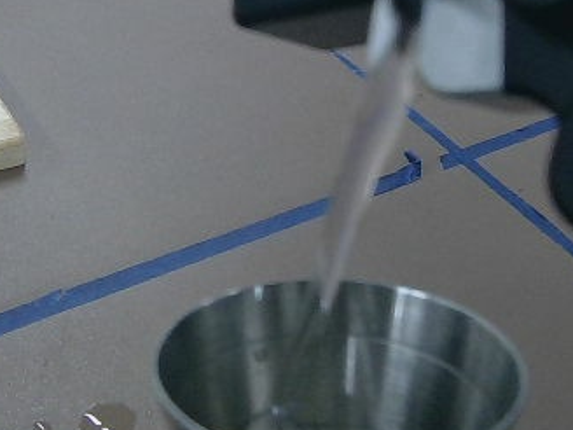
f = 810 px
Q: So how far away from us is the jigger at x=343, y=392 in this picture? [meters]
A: ~0.163 m.
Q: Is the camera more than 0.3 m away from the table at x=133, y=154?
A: Yes.
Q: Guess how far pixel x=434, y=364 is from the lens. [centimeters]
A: ~15.7 cm.
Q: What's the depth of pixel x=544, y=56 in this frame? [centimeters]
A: ~8.6 cm.
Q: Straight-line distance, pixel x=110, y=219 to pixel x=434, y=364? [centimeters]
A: ~25.5 cm.
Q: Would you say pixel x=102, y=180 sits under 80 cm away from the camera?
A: Yes.
